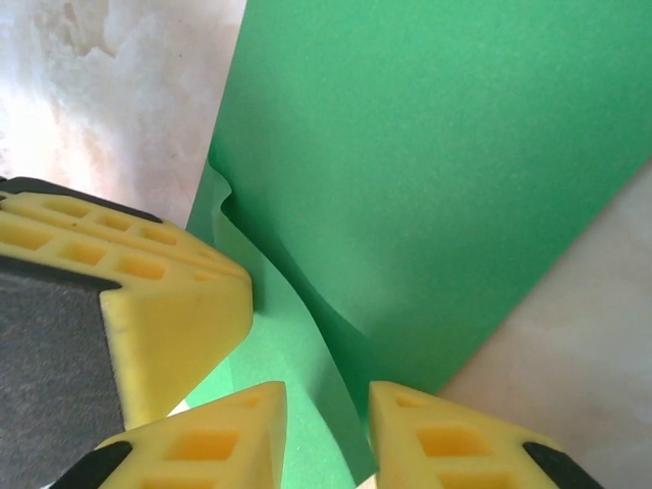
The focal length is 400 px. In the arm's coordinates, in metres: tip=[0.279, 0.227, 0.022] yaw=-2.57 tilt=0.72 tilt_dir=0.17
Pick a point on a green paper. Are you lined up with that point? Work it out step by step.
Green paper: pixel (415, 152)
Going straight down, the gripper lands at: (338, 393)
Error right in the picture ≈ 0.015 m
Error up in the picture ≈ 0.056 m
Picture right, in the arm's axes = (cos(yaw), sin(yaw)) = (cos(-2.57), sin(-2.57)) = (-0.841, -0.541)
Picture up, in the arm's axes = (-sin(yaw), cos(yaw)) = (0.541, -0.841)
Move = error right · picture right + error up · picture up = 0.015 · (-0.841, -0.541) + 0.056 · (0.541, -0.841) = (0.018, -0.055) m
Goal = tip + move = (0.279, 0.227) + (0.018, -0.055) = (0.297, 0.172) m
Length of the move = √(0.018² + (-0.055)²) = 0.058 m
Lined up (within 0.02 m)? 0.058 ≥ 0.02, so no
